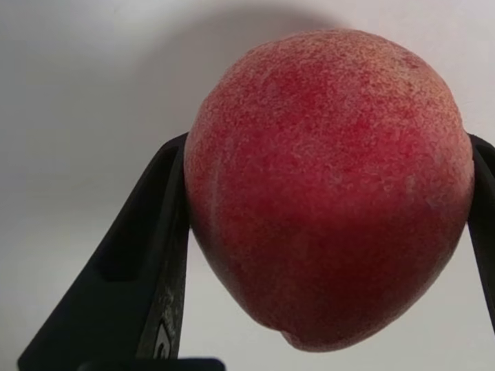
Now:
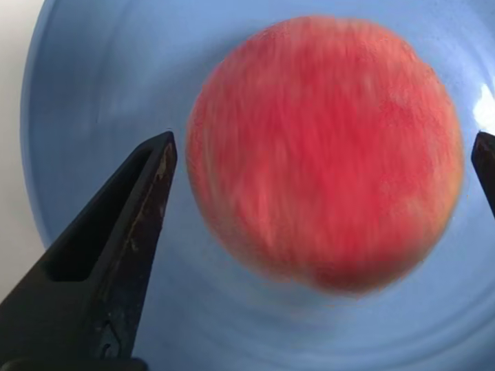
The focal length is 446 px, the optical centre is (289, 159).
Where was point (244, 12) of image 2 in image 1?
out of view
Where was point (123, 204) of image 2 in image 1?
on the gripper
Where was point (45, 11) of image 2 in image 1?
out of view
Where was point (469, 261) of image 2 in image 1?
out of view
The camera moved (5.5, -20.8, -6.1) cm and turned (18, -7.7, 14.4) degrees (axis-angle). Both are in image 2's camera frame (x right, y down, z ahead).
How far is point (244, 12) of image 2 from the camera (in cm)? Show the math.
In image 1: out of view, so can't triangulate
Depth by eye: about 16.2 cm
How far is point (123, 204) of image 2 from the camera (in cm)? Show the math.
In image 1: it moves with the camera, so can't triangulate
Depth by eye: about 9.7 cm
